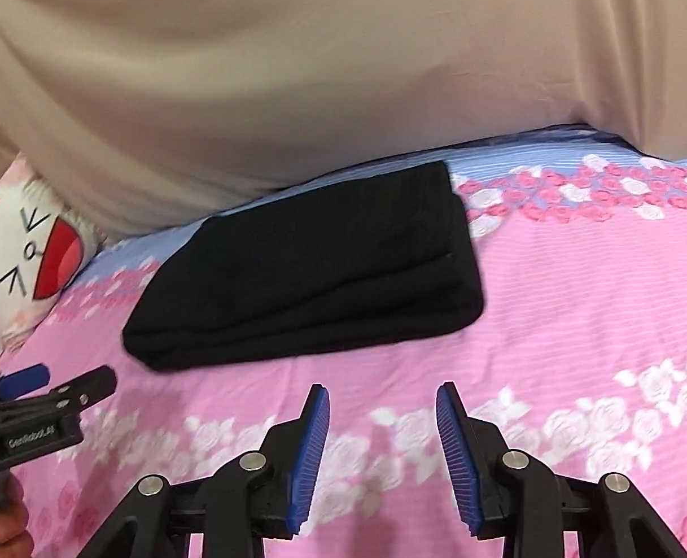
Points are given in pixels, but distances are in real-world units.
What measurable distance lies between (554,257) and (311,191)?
239 millimetres

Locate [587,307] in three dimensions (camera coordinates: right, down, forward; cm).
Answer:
(16.3, 1.6, 19.4)

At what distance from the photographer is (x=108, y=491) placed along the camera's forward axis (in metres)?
0.187

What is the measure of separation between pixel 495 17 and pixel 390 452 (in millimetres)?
394

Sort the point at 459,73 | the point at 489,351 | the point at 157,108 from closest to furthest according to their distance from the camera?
the point at 489,351
the point at 459,73
the point at 157,108

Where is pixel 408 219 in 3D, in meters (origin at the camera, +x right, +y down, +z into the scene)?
(0.047, -0.044, 0.254)

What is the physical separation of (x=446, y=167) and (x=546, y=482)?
292mm

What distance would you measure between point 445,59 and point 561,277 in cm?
24.8

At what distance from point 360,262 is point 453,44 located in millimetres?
259

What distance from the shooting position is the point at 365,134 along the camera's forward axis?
398 mm

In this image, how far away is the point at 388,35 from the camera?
29.0cm

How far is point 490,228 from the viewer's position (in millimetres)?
297

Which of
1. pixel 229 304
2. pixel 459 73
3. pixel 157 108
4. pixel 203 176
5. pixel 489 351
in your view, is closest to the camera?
pixel 489 351

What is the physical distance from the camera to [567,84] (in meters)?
0.304

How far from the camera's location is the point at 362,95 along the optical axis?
0.344m

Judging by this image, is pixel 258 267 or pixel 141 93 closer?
pixel 258 267

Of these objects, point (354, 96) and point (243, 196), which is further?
point (243, 196)

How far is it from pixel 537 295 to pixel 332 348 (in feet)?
0.492

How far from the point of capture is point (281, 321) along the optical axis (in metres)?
0.238

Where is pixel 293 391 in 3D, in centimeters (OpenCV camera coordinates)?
(-3.4, 7.3, 22.1)

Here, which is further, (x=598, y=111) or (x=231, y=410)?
(x=598, y=111)

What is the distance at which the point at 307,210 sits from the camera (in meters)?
0.322

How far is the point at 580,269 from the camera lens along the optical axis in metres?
0.223
